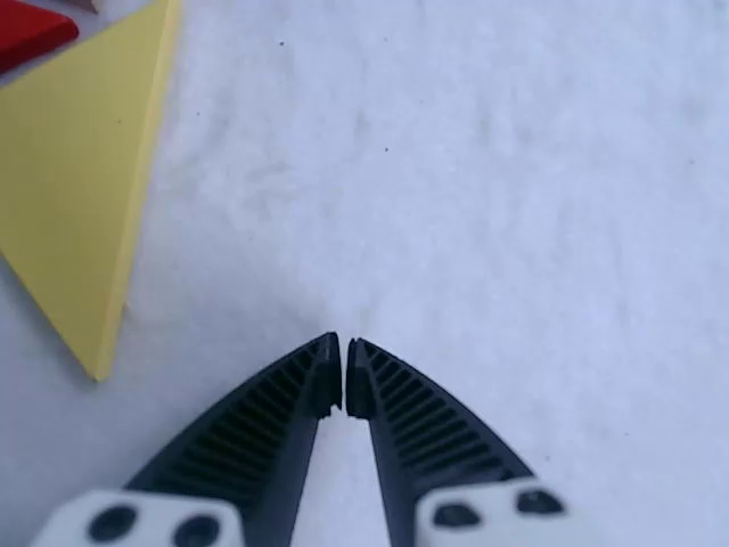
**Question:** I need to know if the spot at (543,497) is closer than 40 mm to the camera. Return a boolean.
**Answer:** False

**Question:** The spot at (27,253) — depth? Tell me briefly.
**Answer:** Approximately 117 mm.

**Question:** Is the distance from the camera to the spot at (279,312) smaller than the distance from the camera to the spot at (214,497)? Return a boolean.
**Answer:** False

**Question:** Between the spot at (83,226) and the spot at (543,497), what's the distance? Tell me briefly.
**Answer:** Best guess: 112 mm.

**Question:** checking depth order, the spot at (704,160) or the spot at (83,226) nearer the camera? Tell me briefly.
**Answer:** the spot at (83,226)

